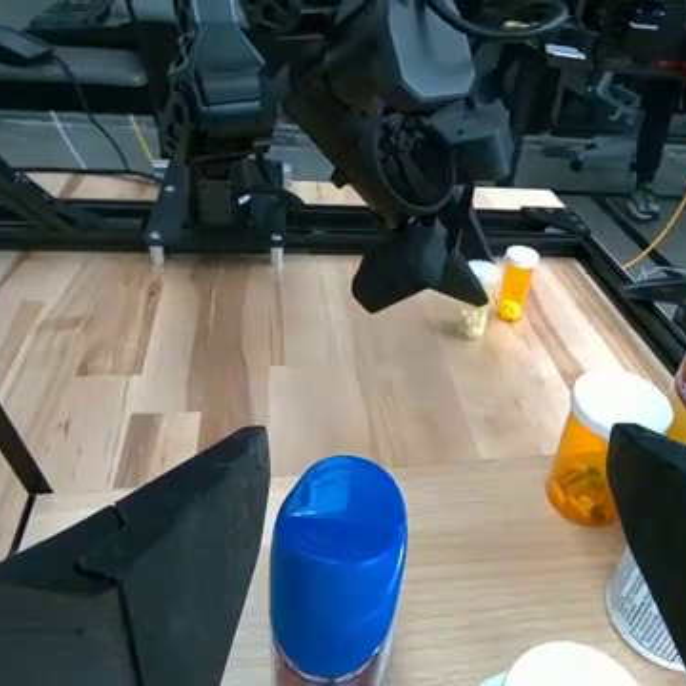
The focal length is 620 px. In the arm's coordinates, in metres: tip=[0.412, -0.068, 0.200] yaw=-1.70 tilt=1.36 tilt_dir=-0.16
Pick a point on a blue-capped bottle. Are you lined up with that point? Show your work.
Blue-capped bottle: at (340, 564)
Spot straight below the gripper: below the picture
Gap right in the picture ~ -0.017 m
Gap up in the picture ~ 0.028 m
Picture right, in the arm's axes = (cos(yaw), sin(yaw)) = (cos(-1.70), sin(-1.70)) = (-0.129, -0.992)
Picture up, in the arm's axes = (-sin(yaw), cos(yaw)) = (0.992, -0.129)
Move = gap right * picture right + gap up * picture up = -0.017 * (-0.129, -0.992) + 0.028 * (0.992, -0.129) = (0.030, 0.013) m
Target = tip + move = (0.412, -0.068) + (0.030, 0.013) = (0.442, -0.055) m
Distance to move = sqrt(0.030**2 + 0.013**2) = 0.033 m
Lined up (within 0.02 m)? 0.033 >= 0.02, so no
